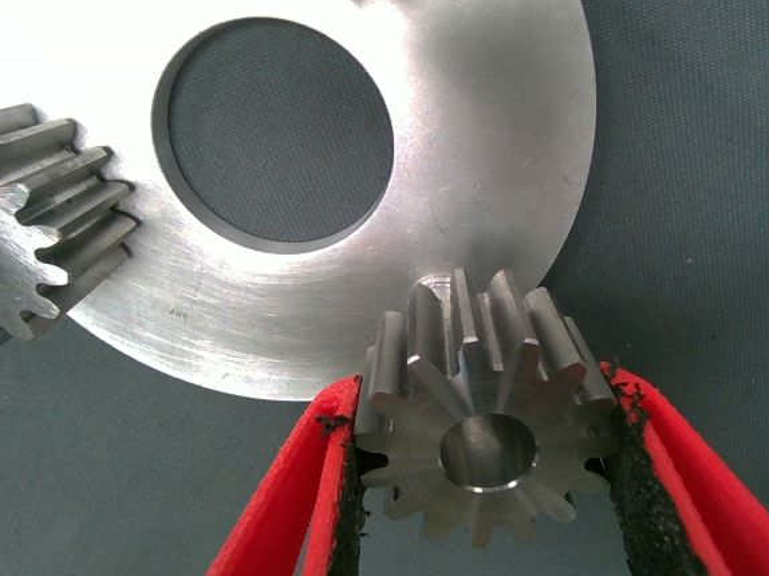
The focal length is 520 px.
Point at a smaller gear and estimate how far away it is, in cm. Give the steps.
Location: (482, 421)
Edges: (470, 529), (512, 280)
Span in pixels = √((512 - 470)² + (529 - 280)²) = 253 px
Actual span ≈ 4.2 cm
Depth = focal length · actual span / span in pixels = 520 · 4.2 / 253 = 8.6 cm
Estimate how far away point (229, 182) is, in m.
0.12
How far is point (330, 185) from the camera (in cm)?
12.1
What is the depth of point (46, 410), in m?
0.14
